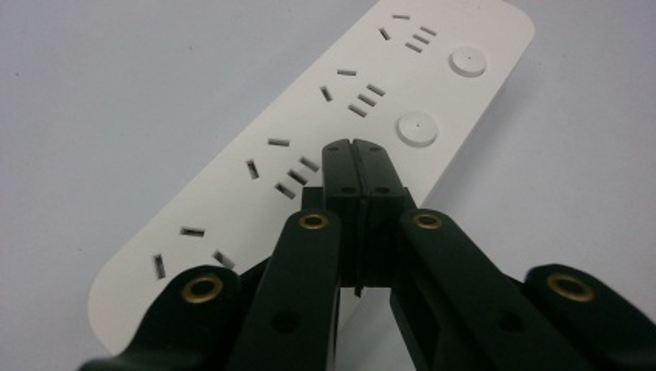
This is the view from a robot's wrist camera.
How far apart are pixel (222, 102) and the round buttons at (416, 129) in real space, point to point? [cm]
It's about 9.9 cm.
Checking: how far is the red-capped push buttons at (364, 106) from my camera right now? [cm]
I can't see the red-capped push buttons here.
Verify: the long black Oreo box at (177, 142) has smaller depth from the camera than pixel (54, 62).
This image doesn't seem to have a long black Oreo box in it.
